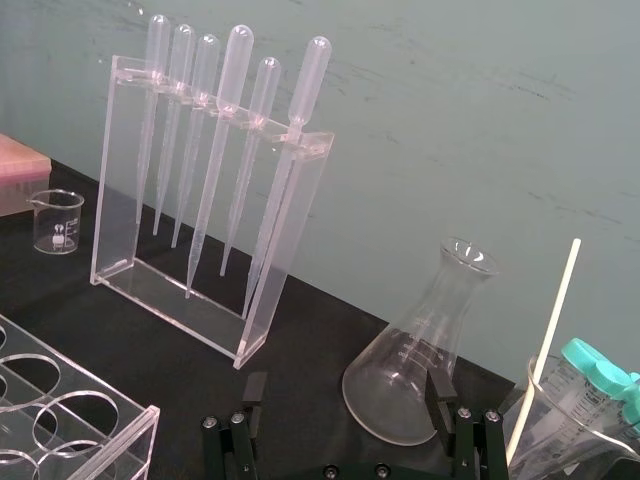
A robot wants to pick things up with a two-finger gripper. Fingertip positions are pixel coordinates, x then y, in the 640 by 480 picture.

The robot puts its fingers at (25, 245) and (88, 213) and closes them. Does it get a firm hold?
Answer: Yes

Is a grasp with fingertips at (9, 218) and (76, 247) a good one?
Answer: Yes

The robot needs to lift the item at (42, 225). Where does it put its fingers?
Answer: [[13, 225], [94, 228]]

